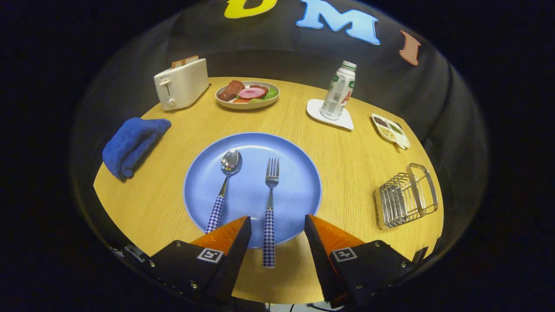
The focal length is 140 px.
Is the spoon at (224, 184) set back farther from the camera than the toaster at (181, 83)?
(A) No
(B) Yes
(A)
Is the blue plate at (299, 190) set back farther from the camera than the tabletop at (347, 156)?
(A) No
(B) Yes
(A)
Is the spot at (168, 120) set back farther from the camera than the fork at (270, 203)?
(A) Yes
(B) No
(A)
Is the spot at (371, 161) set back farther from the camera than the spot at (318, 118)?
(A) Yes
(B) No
(B)
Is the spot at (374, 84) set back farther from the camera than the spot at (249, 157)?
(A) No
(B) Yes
(B)
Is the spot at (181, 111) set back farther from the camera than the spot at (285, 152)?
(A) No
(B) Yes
(B)
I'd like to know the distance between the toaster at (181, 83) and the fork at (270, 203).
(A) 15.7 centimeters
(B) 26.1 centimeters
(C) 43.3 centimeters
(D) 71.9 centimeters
(C)
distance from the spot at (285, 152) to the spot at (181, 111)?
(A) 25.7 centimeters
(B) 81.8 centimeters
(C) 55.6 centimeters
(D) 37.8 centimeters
(D)
